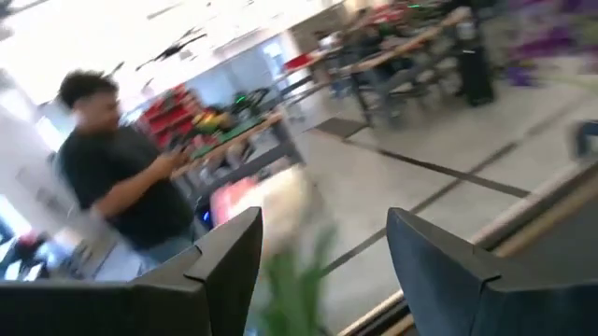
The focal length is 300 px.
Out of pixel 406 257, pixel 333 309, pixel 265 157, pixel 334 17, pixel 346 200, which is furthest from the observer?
pixel 334 17

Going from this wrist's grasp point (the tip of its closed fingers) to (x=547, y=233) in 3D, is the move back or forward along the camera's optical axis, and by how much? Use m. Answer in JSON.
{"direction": "forward", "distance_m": 0.349}

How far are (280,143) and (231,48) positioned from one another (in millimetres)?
1552

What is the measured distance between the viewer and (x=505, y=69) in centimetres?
390.4

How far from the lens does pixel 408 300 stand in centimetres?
9.1

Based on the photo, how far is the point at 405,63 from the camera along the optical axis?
389.2 centimetres

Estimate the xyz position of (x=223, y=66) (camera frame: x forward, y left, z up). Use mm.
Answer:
(4066, 1041, 1408)

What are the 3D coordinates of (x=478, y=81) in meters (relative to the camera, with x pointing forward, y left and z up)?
(3.447, -2.041, 1.029)

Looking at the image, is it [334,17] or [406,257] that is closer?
[406,257]

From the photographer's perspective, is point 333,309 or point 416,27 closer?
point 333,309

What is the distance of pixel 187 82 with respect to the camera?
3964mm

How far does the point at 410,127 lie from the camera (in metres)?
3.84

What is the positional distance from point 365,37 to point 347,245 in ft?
9.06

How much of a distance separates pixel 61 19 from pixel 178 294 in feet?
15.31

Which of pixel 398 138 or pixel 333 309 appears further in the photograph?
pixel 398 138

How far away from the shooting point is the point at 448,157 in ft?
9.17

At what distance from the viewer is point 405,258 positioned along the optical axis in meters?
0.09

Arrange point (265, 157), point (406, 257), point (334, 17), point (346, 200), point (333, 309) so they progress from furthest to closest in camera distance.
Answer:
point (334, 17), point (265, 157), point (346, 200), point (333, 309), point (406, 257)

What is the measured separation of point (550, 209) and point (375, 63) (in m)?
3.55

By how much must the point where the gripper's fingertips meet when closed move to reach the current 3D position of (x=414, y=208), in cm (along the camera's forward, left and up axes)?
(226.2, -87.9, -27.5)

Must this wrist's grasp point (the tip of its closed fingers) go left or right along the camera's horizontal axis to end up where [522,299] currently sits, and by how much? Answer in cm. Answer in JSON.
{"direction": "right", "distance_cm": 2.8}

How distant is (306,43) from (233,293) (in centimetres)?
467.5

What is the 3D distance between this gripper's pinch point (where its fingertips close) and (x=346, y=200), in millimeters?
2919

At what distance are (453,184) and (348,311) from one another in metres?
1.35

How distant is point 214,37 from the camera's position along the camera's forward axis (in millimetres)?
3957

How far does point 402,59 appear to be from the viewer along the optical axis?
3858 mm

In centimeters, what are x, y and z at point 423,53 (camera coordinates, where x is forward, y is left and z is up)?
(394.4, -160.7, 154.2)
